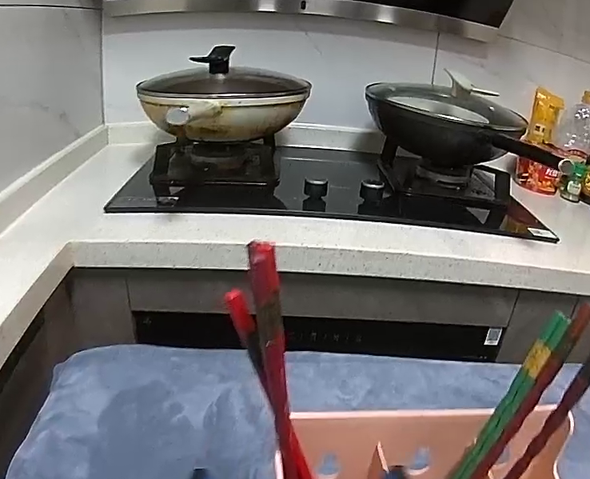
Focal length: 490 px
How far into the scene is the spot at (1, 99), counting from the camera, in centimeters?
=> Maybe 65.6 cm.
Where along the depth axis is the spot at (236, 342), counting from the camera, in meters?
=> Roughly 0.733 m from the viewpoint.
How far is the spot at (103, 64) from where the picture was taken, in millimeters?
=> It's 1097 mm away.
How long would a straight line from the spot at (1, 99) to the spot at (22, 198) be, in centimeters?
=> I get 17.3 cm.
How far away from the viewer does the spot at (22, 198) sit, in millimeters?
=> Close to 729 mm.
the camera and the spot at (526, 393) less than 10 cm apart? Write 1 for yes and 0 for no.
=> 0
